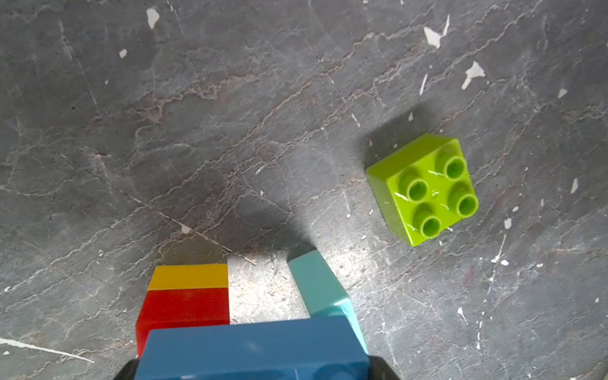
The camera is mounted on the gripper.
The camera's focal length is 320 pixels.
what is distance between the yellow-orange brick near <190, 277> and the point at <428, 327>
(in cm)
12.9 centimeters
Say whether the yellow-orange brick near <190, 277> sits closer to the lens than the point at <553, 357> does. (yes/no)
yes
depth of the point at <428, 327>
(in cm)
17.7 centimeters
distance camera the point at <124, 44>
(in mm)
108 millimeters
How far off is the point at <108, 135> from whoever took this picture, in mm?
113 millimeters
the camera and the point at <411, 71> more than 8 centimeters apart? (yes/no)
yes
